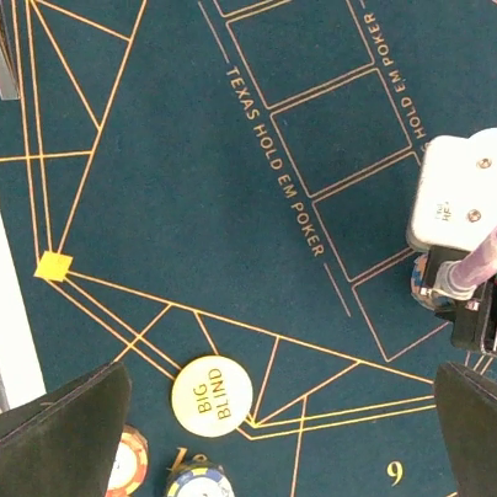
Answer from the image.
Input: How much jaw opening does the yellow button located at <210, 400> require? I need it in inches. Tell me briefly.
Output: Approximately 2.0 in.
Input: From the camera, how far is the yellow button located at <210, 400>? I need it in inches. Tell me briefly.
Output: About 13.0 in from the camera.
